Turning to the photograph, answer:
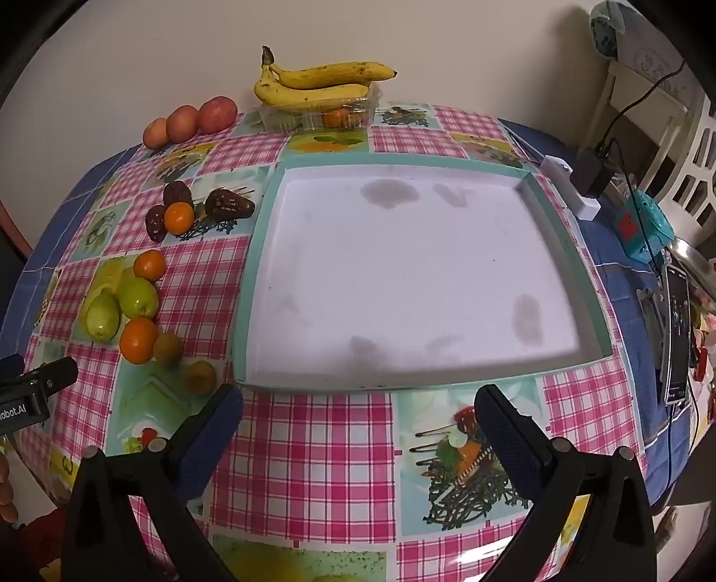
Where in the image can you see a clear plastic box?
[322, 117]

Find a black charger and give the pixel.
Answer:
(582,179)

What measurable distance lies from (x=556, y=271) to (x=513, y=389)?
0.136 m

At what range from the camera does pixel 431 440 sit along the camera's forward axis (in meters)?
0.160

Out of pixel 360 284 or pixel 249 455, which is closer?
pixel 249 455

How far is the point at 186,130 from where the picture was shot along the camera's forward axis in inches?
14.46

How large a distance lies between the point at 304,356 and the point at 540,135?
0.624m

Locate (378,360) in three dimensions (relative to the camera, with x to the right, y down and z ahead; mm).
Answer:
(15, 36, 187)

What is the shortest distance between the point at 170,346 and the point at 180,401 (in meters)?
0.043

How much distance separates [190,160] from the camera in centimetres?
33.1

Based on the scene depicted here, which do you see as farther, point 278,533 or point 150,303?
point 150,303

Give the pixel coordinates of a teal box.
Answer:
(645, 228)

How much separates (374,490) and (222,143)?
1.619ft

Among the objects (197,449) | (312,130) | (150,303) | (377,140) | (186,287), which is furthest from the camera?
(312,130)

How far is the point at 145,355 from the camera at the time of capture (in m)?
0.168

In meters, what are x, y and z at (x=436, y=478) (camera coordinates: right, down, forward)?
(0.051, 0.110, 0.147)

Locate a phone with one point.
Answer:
(676, 340)

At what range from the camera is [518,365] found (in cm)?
18.1

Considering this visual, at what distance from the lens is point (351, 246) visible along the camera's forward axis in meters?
0.232

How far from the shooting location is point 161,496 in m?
0.041

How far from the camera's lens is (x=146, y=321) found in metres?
0.175
